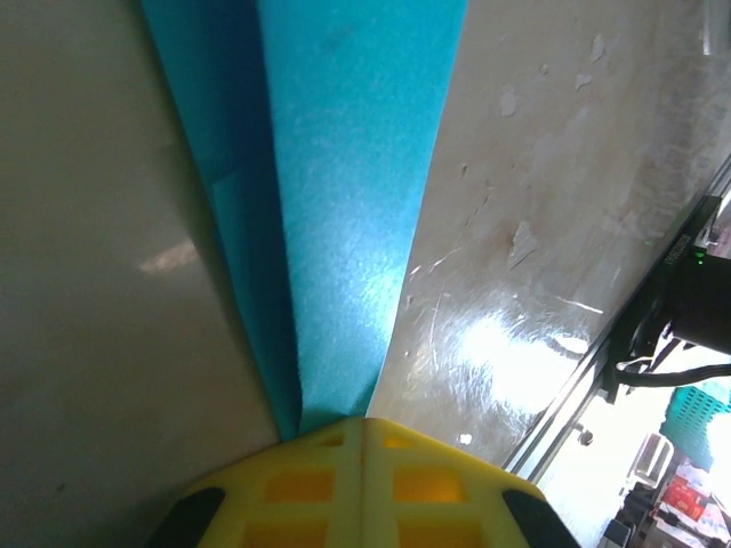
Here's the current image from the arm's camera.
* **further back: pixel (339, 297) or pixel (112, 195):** pixel (339, 297)
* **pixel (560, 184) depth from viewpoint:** 13 cm
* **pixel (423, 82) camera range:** 6 cm
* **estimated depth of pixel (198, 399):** 6 cm
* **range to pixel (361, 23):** 5 cm
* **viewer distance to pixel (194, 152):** 5 cm
